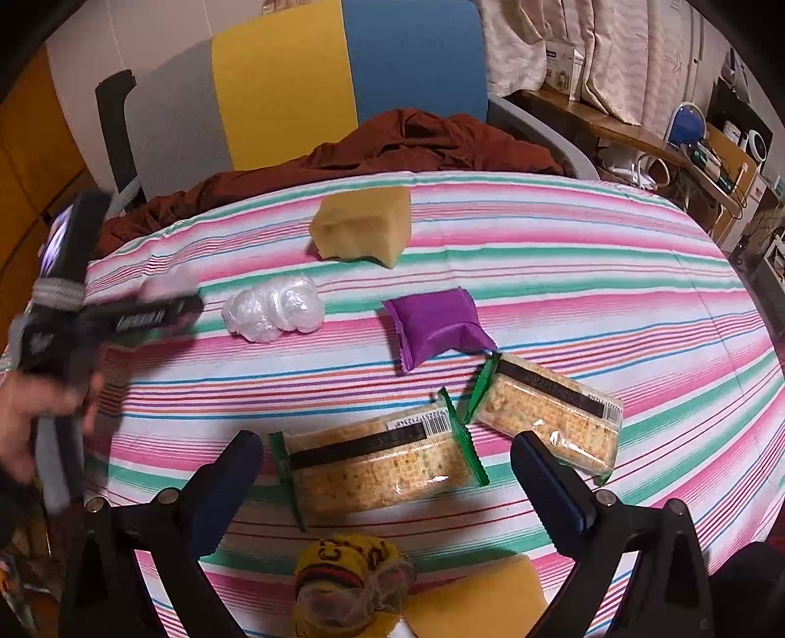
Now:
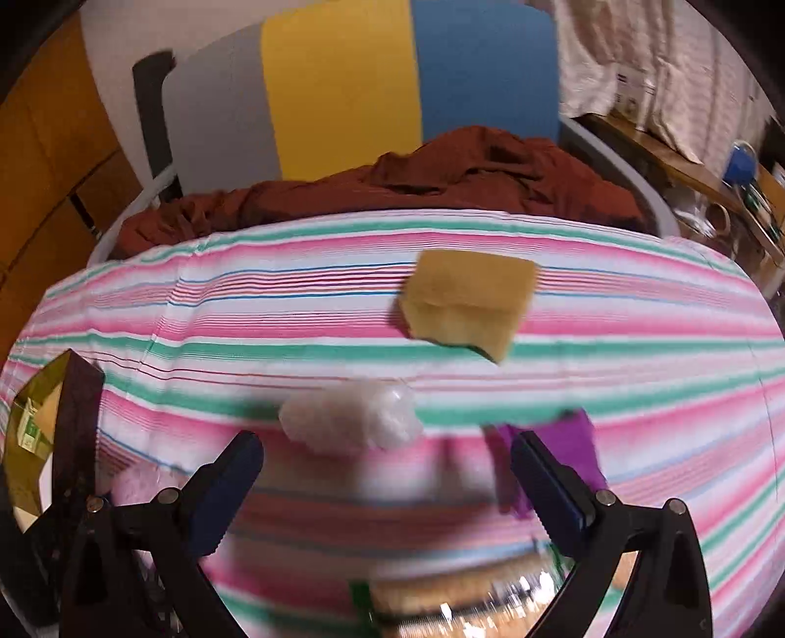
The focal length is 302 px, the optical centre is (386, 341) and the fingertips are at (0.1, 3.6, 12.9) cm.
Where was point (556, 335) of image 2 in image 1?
[445, 246]
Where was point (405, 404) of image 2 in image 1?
[308, 290]
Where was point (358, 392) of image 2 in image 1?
[273, 284]
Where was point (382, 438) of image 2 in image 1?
[292, 316]
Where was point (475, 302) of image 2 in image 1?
[356, 215]
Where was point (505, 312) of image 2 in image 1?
[381, 220]
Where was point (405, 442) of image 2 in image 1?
[310, 320]
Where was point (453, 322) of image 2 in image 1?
[346, 236]
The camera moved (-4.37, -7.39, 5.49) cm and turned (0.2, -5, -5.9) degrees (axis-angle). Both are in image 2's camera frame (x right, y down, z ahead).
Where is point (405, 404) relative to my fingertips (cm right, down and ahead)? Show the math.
Match in image 1: (308, 290)
Lens distortion: small
Without the rotation = (308, 290) rotated by (-0.2, 5, 5.9) degrees = (341, 286)
Disparity in y = 286 - 404 = -118 px
Pixels from centre = 286 - 341 = -55 px
Depth = (focal length * move down - pixels from centre * move ahead) / disparity = (302 * (-7.39) - (-55) * 5.49) / (-118) = (-2231.78 - (-301.95)) / (-118) = -1929.83 / (-118) = 16.4 cm
Right of the camera = (x - centre x) * depth / focal length = (405 - 386) * 16.4 / 302 = 1.0 cm
Down from the camera = (y - centre y) * depth / focal length = (404 - 341) * 16.4 / 302 = 3.4 cm
From the fingertips = (right, down, depth) - fingertips = (1.0, 3.4, 16.4) - (0.1, 3.6, 12.9) = (0.9, -0.2, 3.5) cm
Is that point where the fingertips would close? no
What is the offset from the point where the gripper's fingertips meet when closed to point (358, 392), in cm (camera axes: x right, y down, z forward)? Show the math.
Match in image 1: (273, 284)
Lens distortion: small
Without the rotation = (273, 284) rotated by (-0.2, 5, 5.9) degrees = (308, 277)
Disparity in y = 277 - 392 = -115 px
Pixels from centre = 277 - 341 = -64 px
Depth = (focal length * move down - pixels from centre * move ahead) / disparity = (302 * (-7.39) - (-64) * 5.49) / (-115) = (-2231.78 - (-351.36)) / (-115) = -1880.42 / (-115) = 16.4 cm
Right of the camera = (x - centre x) * depth / focal length = (358 - 386) * 16.4 / 302 = -1.5 cm
Down from the camera = (y - centre y) * depth / focal length = (392 - 341) * 16.4 / 302 = 2.8 cm
From the fingertips = (right, down, depth) - fingertips = (-1.5, 2.8, 16.4) - (0.1, 3.6, 12.9) = (-1.6, -0.8, 3.5) cm
Is that point where the fingertips would close? no
